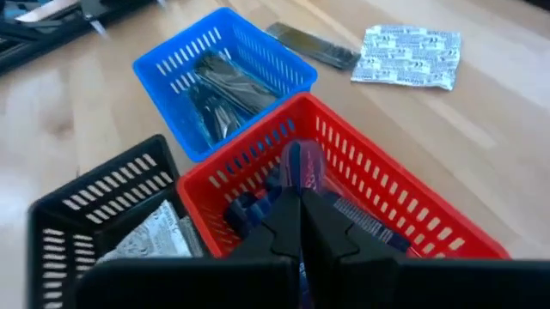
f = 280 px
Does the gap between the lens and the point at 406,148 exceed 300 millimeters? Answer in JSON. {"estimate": false}
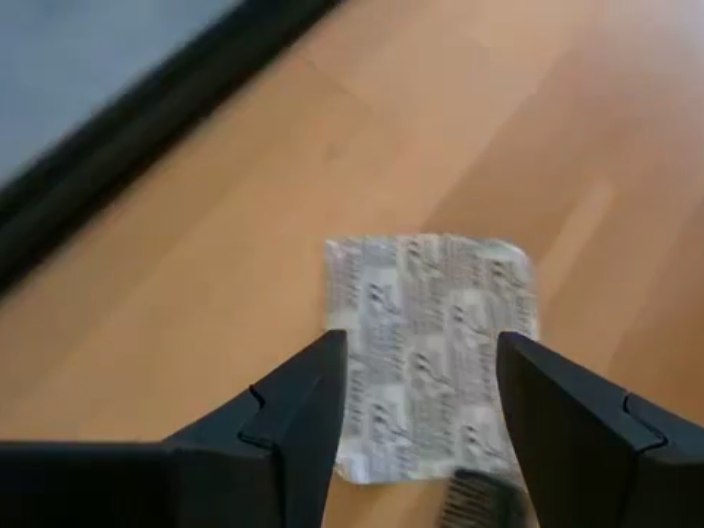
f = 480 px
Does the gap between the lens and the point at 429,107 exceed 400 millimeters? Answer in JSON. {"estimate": false}
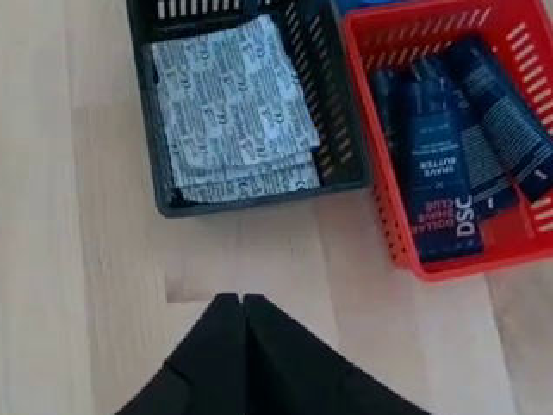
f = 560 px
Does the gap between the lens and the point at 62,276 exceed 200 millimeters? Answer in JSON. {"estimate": true}
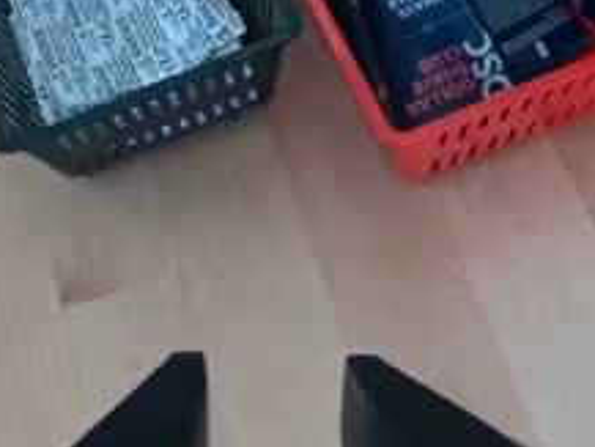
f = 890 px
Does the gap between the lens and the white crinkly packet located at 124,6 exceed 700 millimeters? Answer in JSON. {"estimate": false}
